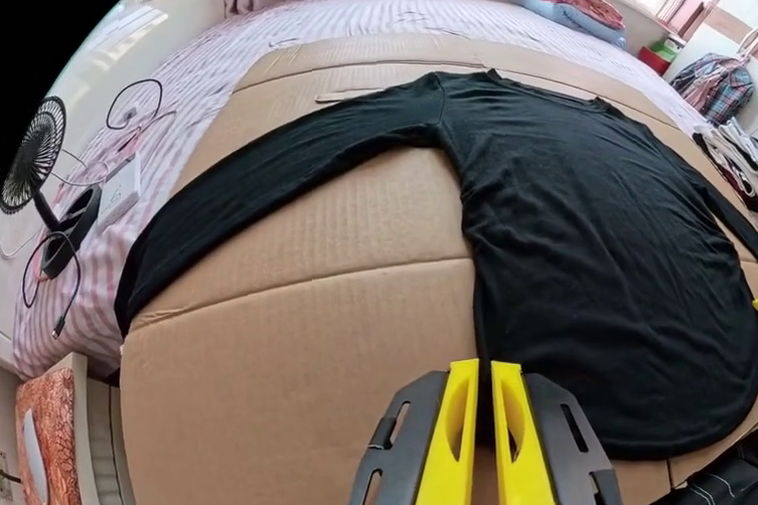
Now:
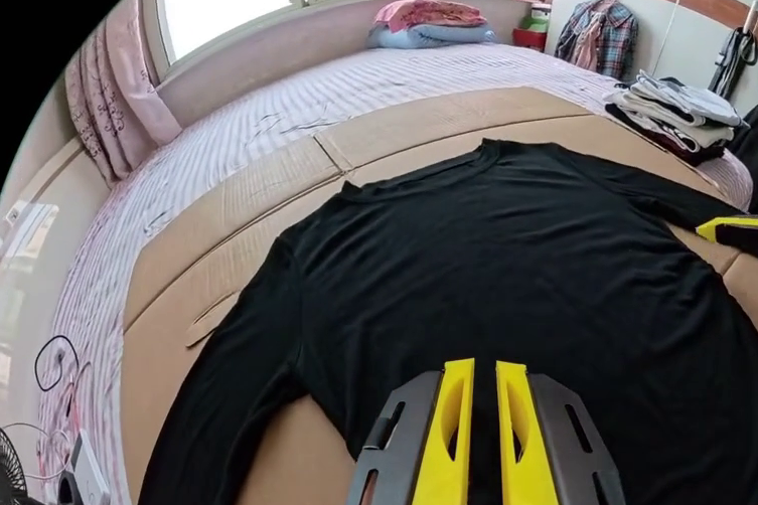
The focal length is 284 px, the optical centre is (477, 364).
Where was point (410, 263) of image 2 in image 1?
[531, 124]
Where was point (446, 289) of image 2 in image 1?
[553, 146]
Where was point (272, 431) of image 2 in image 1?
[386, 155]
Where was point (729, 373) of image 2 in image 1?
[729, 307]
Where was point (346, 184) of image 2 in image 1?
[491, 71]
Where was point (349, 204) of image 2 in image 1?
[491, 81]
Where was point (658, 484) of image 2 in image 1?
[669, 326]
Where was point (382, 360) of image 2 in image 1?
[499, 152]
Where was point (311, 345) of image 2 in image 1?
[446, 126]
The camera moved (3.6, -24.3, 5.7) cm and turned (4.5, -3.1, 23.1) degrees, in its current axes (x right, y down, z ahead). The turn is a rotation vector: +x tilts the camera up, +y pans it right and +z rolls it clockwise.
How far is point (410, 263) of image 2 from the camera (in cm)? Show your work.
Same point in image 1: (531, 124)
Lens distortion: too large to triangulate
Depth ≈ 33.1 cm
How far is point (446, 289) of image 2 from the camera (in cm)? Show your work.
Same point in image 1: (553, 146)
Lens distortion: too large to triangulate
Depth ≈ 31.7 cm
